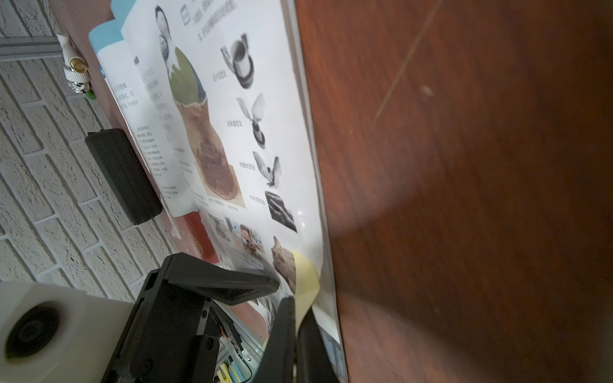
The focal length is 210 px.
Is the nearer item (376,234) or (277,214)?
(376,234)

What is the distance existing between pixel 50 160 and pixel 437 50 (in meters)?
0.886

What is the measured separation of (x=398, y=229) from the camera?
0.064 meters

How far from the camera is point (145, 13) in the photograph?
120 millimetres

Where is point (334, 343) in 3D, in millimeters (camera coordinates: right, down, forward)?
(21, 85, 126)

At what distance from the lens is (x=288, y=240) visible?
11.3 cm

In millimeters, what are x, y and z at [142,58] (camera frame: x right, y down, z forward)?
(-110, -85, 151)

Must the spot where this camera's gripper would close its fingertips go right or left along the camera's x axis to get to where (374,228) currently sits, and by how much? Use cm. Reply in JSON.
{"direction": "right", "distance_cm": 2.4}

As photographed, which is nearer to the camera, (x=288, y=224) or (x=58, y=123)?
(x=288, y=224)

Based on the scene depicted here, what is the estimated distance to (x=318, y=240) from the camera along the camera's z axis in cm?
9.3

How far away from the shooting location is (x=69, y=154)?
0.603m

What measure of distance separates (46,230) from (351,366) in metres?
0.818

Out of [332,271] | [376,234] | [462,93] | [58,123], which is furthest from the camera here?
[58,123]

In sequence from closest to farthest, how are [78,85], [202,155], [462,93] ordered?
[462,93]
[202,155]
[78,85]

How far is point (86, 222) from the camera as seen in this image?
1.990 ft

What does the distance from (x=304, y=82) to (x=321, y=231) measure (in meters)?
0.053

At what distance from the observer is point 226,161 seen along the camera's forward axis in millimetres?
123

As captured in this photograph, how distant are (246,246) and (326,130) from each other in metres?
0.124

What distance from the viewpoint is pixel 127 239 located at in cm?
65.4

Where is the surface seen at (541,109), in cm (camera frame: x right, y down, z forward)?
(4.1, -1.2, 3.6)

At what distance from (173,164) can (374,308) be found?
0.661ft

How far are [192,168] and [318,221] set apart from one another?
0.432 ft

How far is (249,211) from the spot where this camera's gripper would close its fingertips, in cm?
6.1

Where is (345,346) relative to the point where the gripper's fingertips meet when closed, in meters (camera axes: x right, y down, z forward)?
(0.026, 0.032, 0.026)

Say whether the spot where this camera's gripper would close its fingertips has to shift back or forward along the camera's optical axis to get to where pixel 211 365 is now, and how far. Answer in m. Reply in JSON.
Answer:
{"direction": "forward", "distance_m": 0.073}

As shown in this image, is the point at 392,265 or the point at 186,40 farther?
the point at 186,40

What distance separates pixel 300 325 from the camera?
0.250ft
